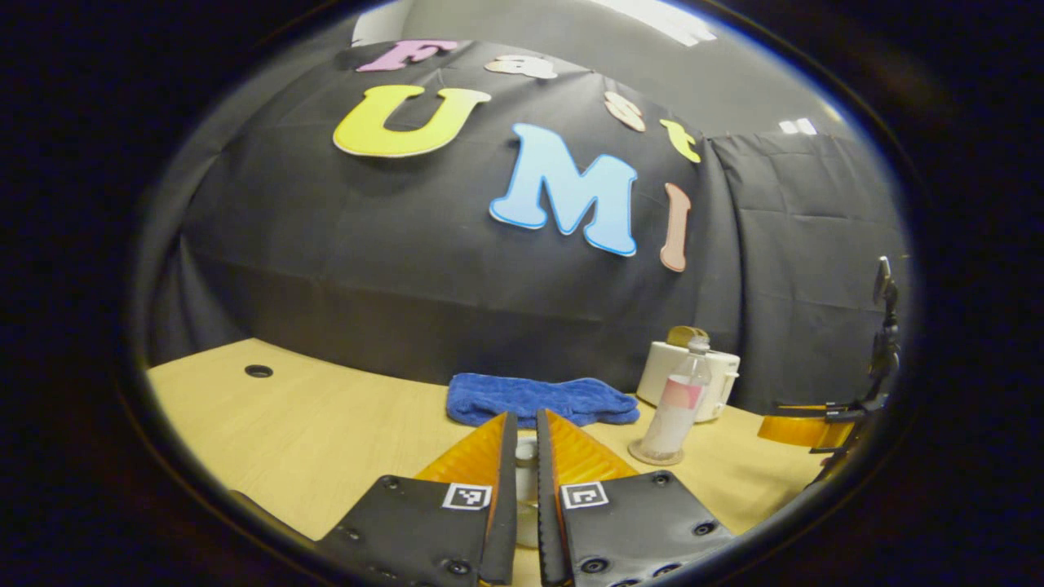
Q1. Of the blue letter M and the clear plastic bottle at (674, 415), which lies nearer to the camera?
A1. The clear plastic bottle is nearer the lens.

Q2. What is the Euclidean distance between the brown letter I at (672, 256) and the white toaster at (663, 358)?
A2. Just about 34.3 cm.

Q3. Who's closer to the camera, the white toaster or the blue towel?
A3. The blue towel is the nearer one.

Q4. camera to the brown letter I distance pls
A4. It's roughly 65.6 cm from the lens.

